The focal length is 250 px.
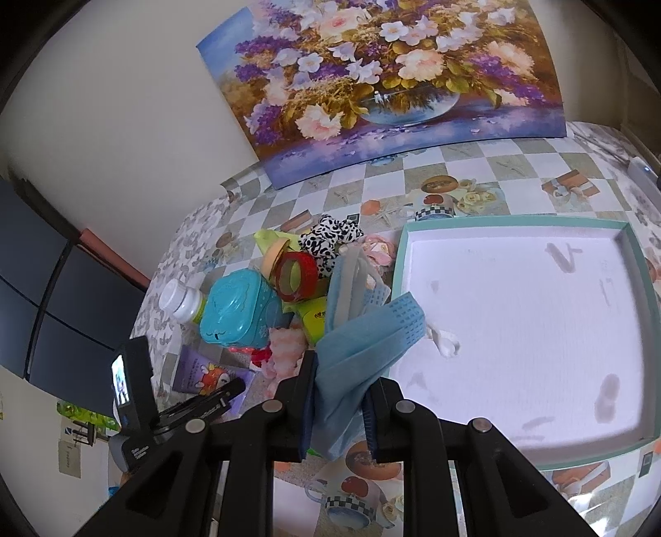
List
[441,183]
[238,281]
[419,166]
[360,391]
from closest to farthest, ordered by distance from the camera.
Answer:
1. [360,391]
2. [238,281]
3. [441,183]
4. [419,166]

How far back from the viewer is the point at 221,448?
0.06 meters

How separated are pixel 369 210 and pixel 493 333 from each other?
23.3 centimetres

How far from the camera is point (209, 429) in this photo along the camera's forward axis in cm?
6.5

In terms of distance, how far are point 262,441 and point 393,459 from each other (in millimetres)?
40

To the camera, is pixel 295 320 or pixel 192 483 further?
pixel 295 320

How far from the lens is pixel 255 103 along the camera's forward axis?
1.195ft

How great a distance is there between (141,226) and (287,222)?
3.056ft

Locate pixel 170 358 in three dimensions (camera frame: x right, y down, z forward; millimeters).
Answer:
(-323, 131, 409)

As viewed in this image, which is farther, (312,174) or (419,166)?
(312,174)

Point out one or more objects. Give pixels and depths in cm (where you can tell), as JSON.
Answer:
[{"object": "tray", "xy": [636, 264]}, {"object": "blue face mask", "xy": [364, 343], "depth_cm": 10.3}]

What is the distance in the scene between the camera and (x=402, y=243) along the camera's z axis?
25.9 cm

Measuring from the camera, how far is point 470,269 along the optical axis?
23.4cm

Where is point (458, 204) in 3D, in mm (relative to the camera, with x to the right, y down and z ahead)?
(155, -109, 280)

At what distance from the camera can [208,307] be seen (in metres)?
0.26

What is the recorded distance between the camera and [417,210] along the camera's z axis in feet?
1.00

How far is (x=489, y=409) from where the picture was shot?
0.549ft

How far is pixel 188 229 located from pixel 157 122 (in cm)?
35.5
